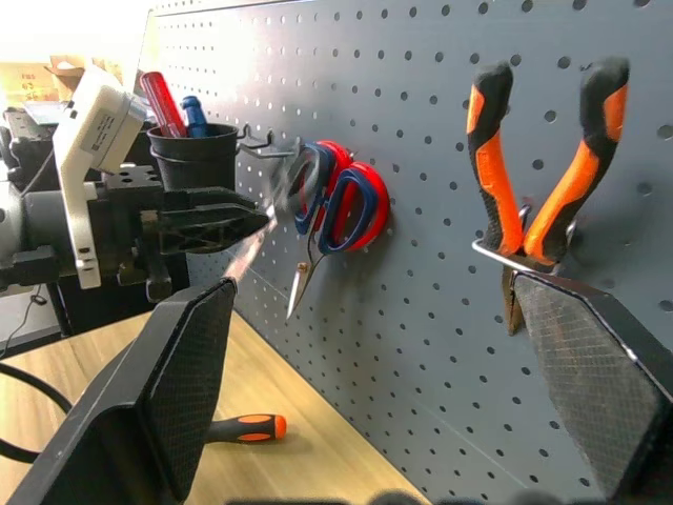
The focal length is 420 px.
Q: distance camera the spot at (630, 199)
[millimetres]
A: 184 mm
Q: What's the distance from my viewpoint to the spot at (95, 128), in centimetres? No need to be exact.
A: 21 cm
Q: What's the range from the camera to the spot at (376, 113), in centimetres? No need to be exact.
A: 29 cm
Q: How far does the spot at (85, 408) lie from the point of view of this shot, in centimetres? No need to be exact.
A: 6 cm
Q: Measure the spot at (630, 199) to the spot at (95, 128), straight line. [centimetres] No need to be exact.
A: 26 cm
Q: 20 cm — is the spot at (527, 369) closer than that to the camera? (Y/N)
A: N
